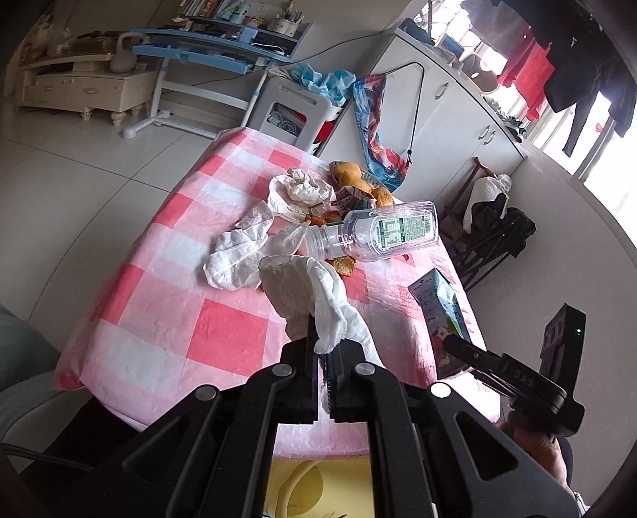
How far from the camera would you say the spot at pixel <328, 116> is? about 1029 mm
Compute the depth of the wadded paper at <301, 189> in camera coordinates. about 303 mm
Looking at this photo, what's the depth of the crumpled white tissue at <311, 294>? about 113 mm
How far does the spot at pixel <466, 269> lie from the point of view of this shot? about 1304 mm
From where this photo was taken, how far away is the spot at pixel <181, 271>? about 185 mm
